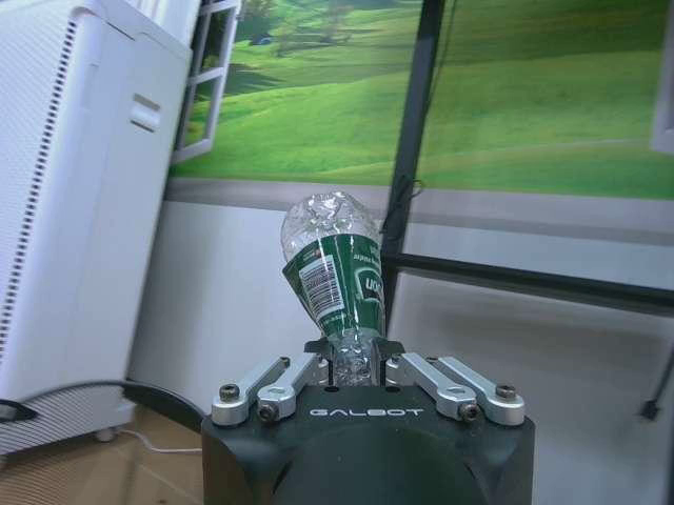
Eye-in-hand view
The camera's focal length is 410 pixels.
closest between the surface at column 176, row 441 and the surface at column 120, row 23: surface at column 120, row 23
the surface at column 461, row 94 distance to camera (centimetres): 96.8
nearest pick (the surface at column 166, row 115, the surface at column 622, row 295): surface at column 622, row 295
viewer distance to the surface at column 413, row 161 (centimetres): 85.8
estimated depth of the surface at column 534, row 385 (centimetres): 81.6
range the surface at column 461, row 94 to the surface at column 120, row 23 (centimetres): 79.6
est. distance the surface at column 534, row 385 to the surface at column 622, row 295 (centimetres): 35.6
